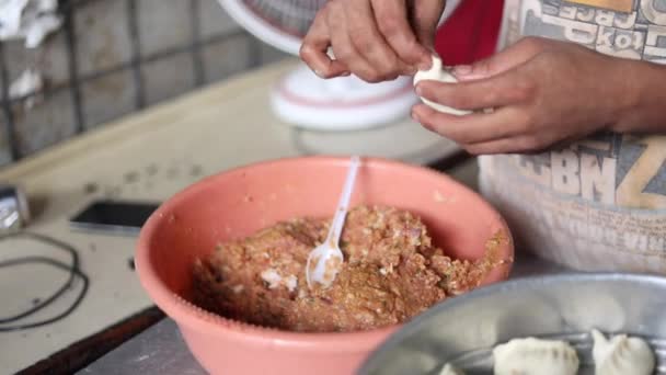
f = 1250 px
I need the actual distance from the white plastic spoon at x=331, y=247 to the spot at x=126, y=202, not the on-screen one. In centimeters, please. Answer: Taking depth into account, the white plastic spoon at x=331, y=247 and the spot at x=126, y=202 are 39.6 centimeters apart.
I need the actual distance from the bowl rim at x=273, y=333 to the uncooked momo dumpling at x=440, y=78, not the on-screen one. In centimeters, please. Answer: Taking depth into account, the bowl rim at x=273, y=333 and the uncooked momo dumpling at x=440, y=78 are 28.4 centimeters apart.
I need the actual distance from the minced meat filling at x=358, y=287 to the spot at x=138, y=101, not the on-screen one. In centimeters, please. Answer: Taking depth into account, the minced meat filling at x=358, y=287 and the spot at x=138, y=101 are 75.6 centimeters apart.
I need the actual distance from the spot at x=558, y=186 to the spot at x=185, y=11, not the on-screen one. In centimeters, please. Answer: Taking depth into account, the spot at x=558, y=186 and the spot at x=185, y=11 are 75.6 centimeters apart.
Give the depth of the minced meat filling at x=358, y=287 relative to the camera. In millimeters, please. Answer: The distance from the camera to the minced meat filling at x=358, y=287 is 1160 millimeters.
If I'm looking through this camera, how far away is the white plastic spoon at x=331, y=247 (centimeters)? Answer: The camera is separated from the white plastic spoon at x=331, y=247 by 126.5 centimeters.
